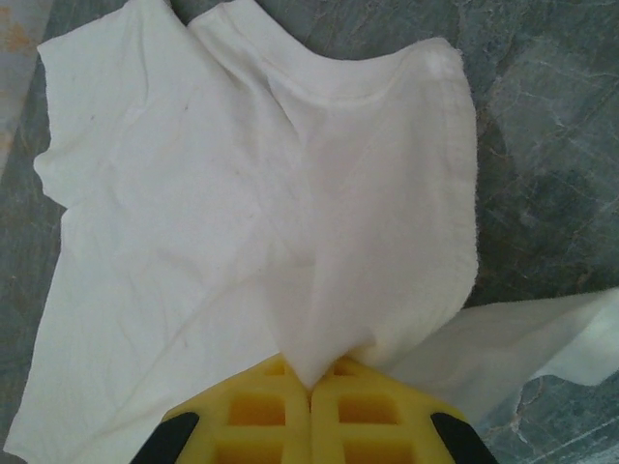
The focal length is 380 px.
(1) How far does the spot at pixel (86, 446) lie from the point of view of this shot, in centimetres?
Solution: About 42.5 centimetres
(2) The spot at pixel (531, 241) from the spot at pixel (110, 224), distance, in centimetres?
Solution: About 35.4 centimetres
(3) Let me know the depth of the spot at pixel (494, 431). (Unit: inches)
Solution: About 7.8 inches
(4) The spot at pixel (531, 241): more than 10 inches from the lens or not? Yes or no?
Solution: No
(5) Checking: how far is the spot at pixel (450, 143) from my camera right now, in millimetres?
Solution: About 174 millimetres
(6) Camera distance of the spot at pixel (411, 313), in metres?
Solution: About 0.110 metres
